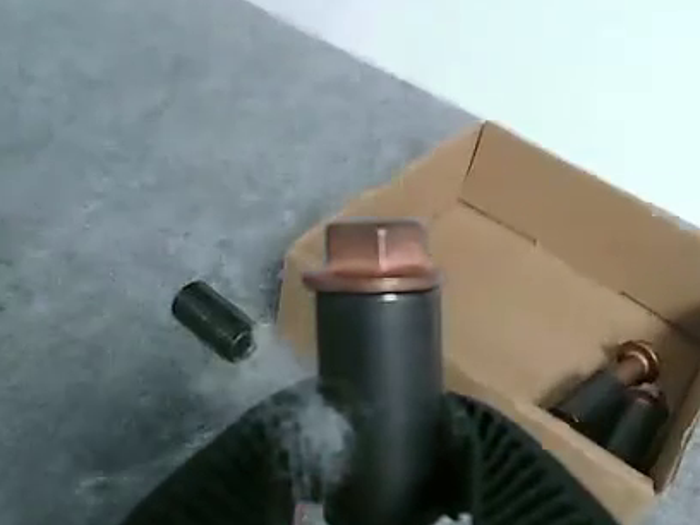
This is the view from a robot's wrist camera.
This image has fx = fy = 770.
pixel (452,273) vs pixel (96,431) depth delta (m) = 0.095
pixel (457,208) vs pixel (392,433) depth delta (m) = 0.301
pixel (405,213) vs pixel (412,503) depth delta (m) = 0.265
